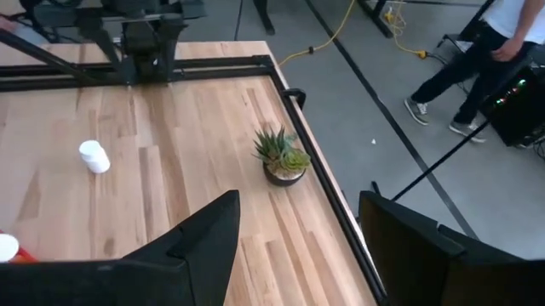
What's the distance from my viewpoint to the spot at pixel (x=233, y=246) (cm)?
9 centimeters

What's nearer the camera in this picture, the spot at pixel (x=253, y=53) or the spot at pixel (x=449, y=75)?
the spot at pixel (x=253, y=53)

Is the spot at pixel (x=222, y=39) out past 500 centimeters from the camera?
no

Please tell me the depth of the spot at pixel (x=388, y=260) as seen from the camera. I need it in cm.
8 centimeters

